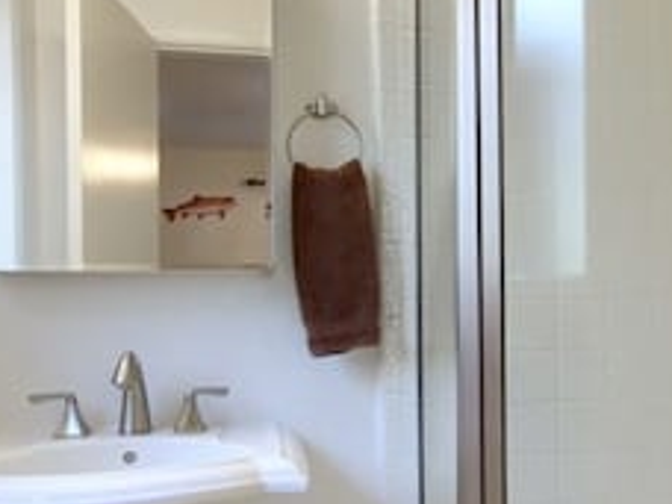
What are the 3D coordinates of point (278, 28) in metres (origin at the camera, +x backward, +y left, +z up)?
(-1.81, 0.10, 0.43)

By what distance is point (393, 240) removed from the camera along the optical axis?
1778 millimetres

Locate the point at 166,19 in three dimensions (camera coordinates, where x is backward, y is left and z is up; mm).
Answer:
(-1791, 304, 436)

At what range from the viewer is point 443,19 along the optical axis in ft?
5.30

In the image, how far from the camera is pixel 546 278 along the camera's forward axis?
167 centimetres

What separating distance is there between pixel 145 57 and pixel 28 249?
419 mm

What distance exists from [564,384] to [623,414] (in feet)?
0.51

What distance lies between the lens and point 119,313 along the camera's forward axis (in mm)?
1753

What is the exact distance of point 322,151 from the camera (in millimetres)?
1797

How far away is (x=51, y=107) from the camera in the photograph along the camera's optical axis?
1765mm

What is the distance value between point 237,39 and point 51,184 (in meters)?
0.44

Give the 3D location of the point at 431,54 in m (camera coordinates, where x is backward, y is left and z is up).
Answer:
(-1.72, -0.20, 0.38)

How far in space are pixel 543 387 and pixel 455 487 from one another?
31 centimetres

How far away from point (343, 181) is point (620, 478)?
32.7 inches

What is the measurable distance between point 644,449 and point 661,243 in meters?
0.43

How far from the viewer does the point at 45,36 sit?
1.77 meters

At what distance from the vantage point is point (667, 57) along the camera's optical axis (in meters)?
1.74

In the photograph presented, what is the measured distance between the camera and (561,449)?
66.8 inches
